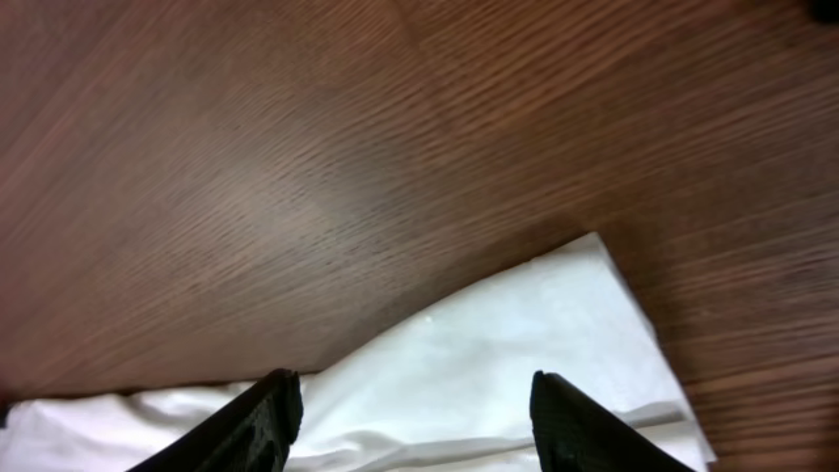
range to the white cloth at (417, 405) from gripper tips:
11.6 centimetres
